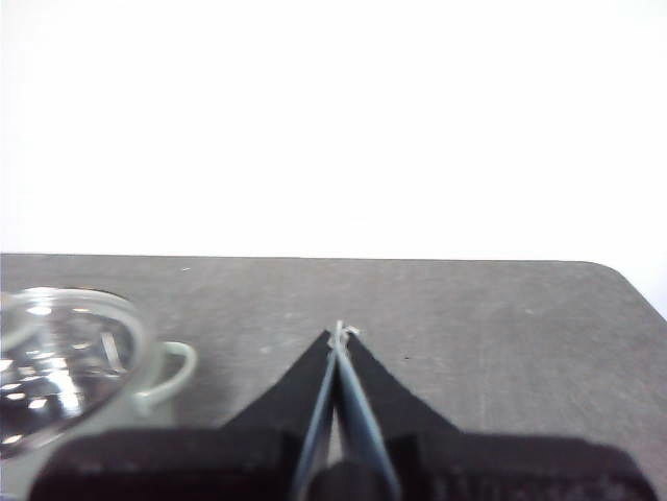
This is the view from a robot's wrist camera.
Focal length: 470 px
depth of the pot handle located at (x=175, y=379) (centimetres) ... 38.8
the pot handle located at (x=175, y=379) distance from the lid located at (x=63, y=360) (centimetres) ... 16.1
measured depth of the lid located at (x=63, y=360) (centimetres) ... 46.8
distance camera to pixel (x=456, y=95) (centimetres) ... 71.4
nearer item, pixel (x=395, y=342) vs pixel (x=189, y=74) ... pixel (x=395, y=342)
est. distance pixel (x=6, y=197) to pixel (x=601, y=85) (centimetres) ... 99.6
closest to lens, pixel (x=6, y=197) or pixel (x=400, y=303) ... pixel (x=400, y=303)
